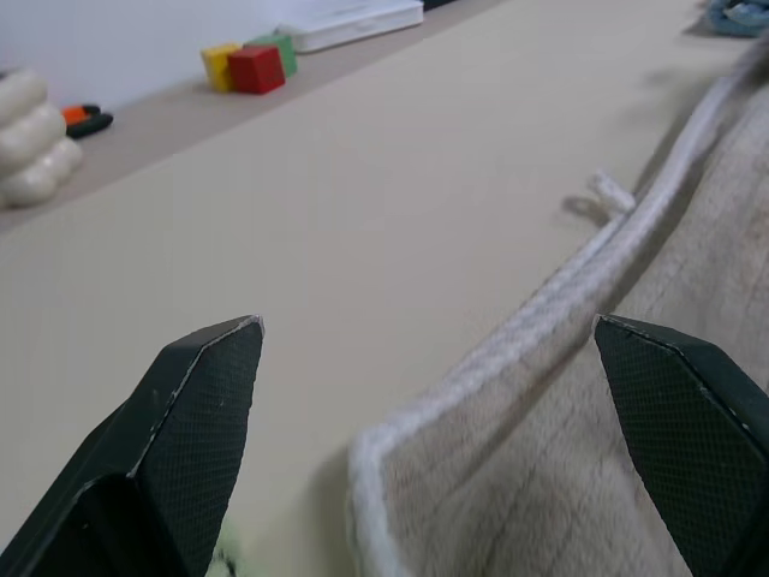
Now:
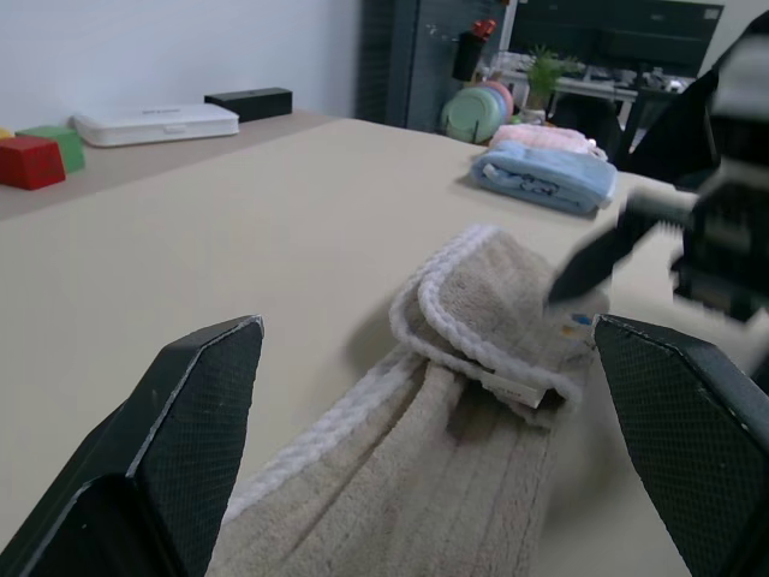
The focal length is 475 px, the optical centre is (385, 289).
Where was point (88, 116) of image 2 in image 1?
[291, 24]
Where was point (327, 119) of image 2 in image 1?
out of view
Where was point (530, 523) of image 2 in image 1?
out of view
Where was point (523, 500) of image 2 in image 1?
out of view
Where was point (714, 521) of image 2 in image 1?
on the gripper
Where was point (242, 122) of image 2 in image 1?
[427, 9]
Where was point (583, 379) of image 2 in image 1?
out of view
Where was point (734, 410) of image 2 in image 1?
on the gripper
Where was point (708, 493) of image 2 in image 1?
on the gripper
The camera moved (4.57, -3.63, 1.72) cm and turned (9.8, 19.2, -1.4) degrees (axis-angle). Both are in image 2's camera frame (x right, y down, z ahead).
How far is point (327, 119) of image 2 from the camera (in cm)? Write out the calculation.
Same point in image 1: out of view, so can't triangulate
Depth by eye ~ 82.3 cm
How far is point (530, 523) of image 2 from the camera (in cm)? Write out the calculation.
Same point in image 1: out of view, so can't triangulate
Depth by eye ~ 18.4 cm
